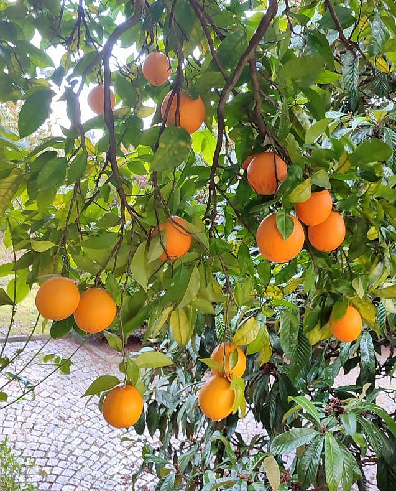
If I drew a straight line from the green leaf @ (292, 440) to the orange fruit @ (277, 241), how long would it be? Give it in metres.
Straight line: 0.765 m.

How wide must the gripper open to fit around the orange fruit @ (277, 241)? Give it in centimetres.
My estimate is 7.4 cm.

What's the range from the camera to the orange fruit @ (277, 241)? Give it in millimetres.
About 902 mm.

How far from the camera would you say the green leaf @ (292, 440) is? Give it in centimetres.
The depth is 147.6 cm.

